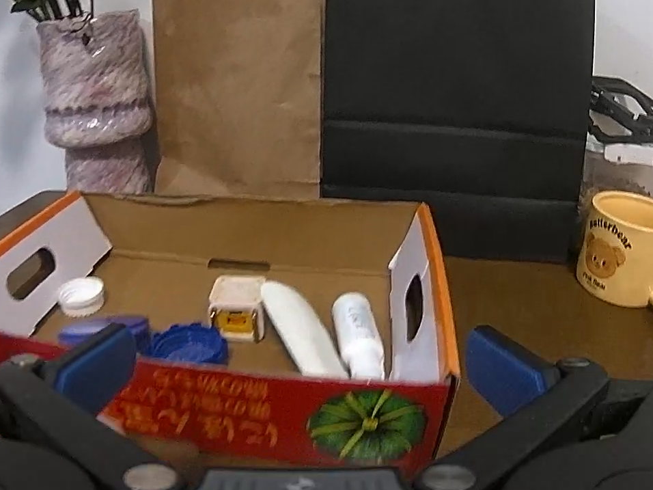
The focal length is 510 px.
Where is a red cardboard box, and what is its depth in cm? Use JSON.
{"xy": [158, 253], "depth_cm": 48.5}
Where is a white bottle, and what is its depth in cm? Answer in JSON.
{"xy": [355, 328], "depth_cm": 33.2}
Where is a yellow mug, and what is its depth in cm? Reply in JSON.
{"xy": [632, 235], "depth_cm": 36.5}
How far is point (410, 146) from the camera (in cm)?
46.9
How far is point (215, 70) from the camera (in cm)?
53.7
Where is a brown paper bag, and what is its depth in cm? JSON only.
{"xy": [238, 47], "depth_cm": 52.2}
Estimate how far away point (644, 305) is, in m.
0.380
